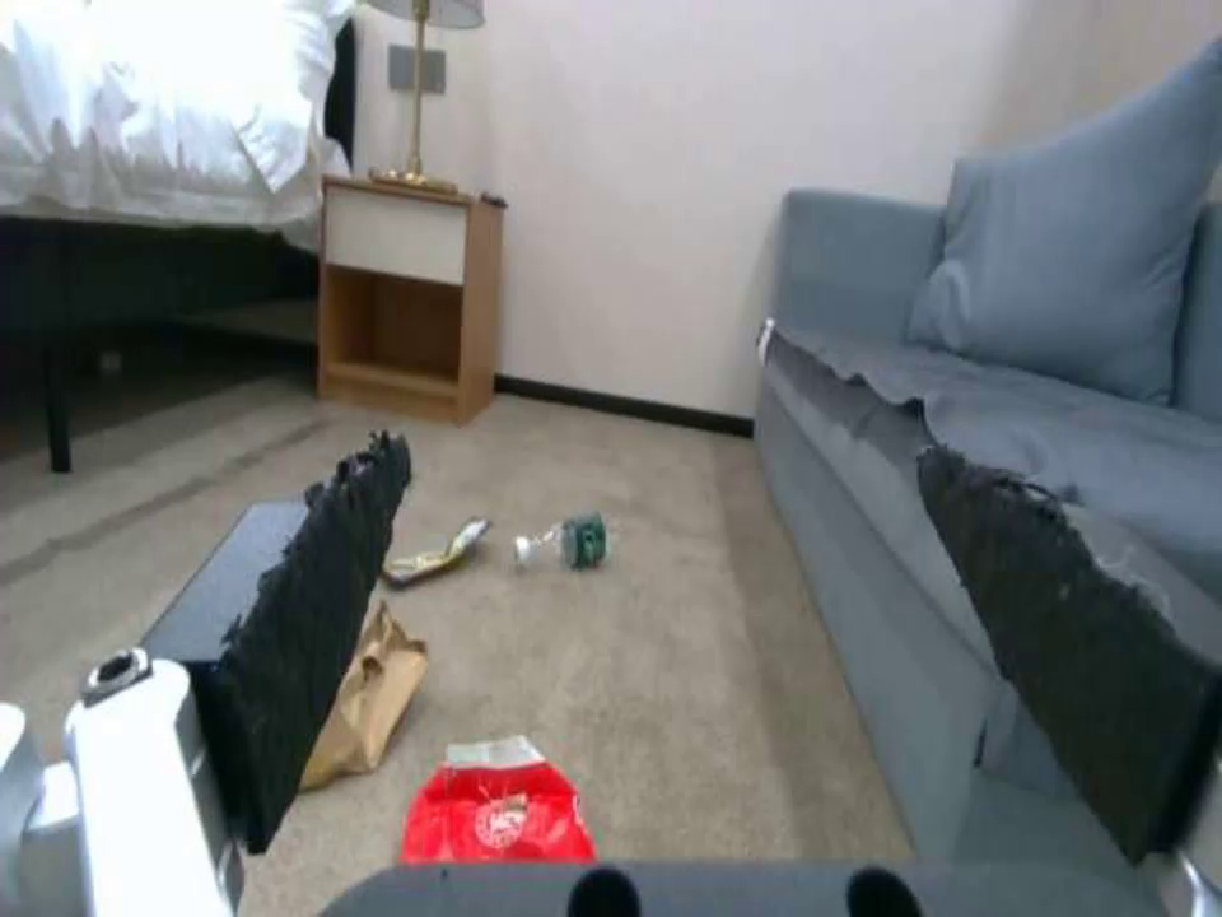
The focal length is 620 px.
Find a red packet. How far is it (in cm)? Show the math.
Pixel: (494, 804)
Edge pixels: (414, 800), (578, 798)
Apparent size = √((578 - 414)² + (800 - 798)²) = 164 px
Real size ≈ 14.1 cm
Distance from the camera = focal length × real size / apparent size = 620 × 14.1 / 164 = 53.3 cm
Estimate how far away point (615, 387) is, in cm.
199.1
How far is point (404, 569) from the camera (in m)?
0.931
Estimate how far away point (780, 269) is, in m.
1.797
